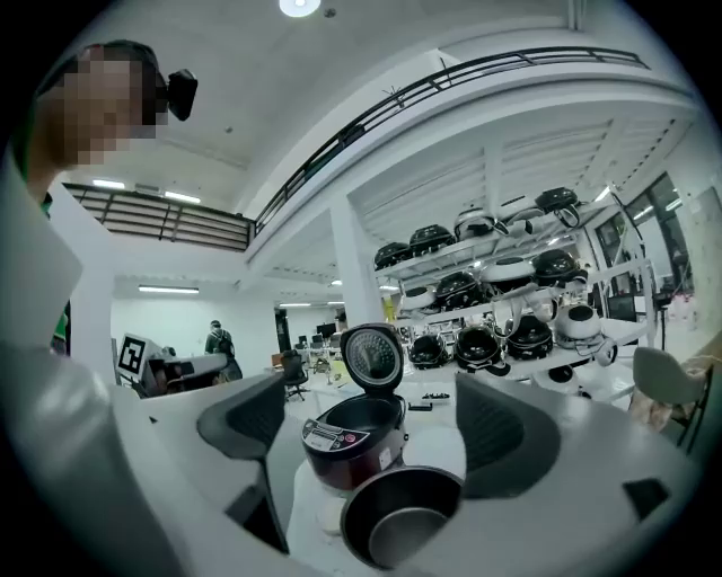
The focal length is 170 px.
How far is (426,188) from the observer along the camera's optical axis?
6.079 ft

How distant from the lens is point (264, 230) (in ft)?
7.466

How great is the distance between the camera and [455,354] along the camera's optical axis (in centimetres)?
120.6

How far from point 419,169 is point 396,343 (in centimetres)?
145.7

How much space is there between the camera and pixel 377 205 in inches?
82.15

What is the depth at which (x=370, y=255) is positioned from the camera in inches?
59.67

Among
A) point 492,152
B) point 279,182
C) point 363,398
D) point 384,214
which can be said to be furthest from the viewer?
point 279,182

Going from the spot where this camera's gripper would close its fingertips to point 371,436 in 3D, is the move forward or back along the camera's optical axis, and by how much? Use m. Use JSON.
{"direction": "forward", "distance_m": 0.239}

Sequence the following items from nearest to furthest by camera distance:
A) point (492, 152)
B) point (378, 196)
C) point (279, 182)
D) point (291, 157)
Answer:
point (492, 152), point (378, 196), point (291, 157), point (279, 182)

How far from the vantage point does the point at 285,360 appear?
3.849m

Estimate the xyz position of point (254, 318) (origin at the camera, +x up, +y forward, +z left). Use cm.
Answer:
(-67.4, 387.0, 283.5)

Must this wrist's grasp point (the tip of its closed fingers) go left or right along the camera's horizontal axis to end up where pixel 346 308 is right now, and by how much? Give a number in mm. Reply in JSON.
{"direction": "left", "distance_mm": 148}

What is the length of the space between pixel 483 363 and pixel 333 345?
5.765 m

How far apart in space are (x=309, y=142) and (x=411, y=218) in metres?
2.691

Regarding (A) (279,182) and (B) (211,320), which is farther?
(A) (279,182)

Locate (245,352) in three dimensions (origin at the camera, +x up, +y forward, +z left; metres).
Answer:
(-1.437, 3.450, 2.868)

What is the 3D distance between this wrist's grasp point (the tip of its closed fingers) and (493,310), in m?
1.107

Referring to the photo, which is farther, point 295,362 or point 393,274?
point 295,362

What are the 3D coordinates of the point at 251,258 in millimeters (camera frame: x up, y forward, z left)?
(614, 2776, 2119)

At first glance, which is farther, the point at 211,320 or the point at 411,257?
the point at 211,320

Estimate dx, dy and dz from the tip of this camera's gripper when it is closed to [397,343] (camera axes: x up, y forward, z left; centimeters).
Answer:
(-12.7, 47.4, -11.8)

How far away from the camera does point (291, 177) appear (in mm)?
2395

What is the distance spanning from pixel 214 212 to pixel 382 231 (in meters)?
3.267

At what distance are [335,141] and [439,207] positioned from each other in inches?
70.36

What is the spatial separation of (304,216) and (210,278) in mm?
2755

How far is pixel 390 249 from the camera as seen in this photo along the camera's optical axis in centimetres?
132.4

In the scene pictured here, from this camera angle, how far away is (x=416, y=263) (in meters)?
1.189
